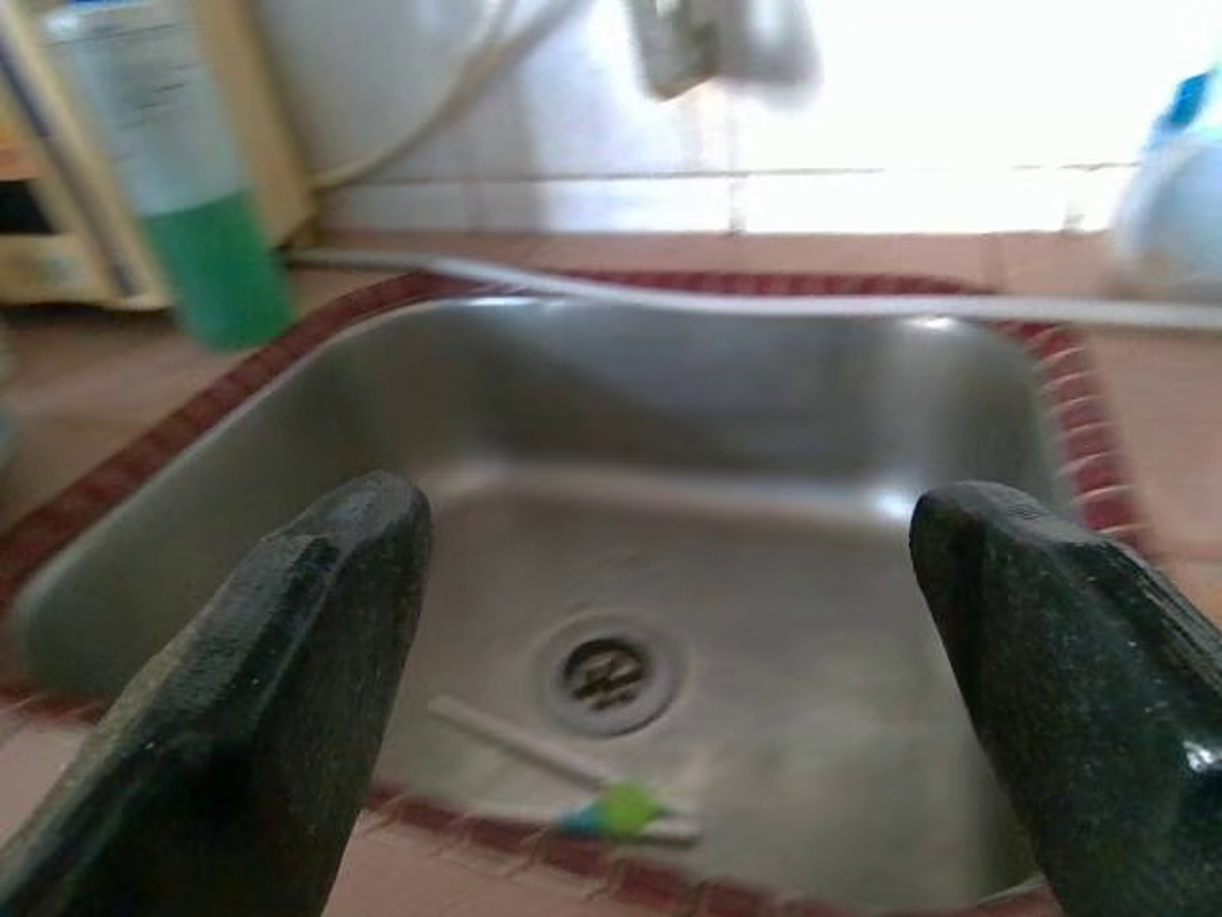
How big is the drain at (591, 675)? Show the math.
True size ≈ 7.2 cm
Opposite edges: (545, 675), (676, 675)
Size in the image = 676 - 545 = 131 px
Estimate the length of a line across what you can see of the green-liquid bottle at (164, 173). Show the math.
True size ≈ 5.8 cm
Opposite edges: (126, 191), (234, 141)
Size in the image = √((234 - 126)² + (191 - 141)²) = 119 px
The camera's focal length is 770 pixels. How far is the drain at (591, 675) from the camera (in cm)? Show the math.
Depth = focal length · true size / size in the image = 770 · 7.2 / 131 = 42.3 cm
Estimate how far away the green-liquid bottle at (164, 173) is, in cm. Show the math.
Depth = focal length · true size / size in the image = 770 · 5.8 / 119 = 37.5 cm
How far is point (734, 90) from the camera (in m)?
0.440
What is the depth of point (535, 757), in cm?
38.4
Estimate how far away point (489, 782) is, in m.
0.377
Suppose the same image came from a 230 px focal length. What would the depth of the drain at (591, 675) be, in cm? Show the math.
Depth = focal length · true size / size in the image = 230 · 7.2 / 131 = 12.6 cm
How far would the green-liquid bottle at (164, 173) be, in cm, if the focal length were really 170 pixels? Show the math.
Depth = focal length · true size / size in the image = 170 · 5.8 / 119 = 8.3 cm
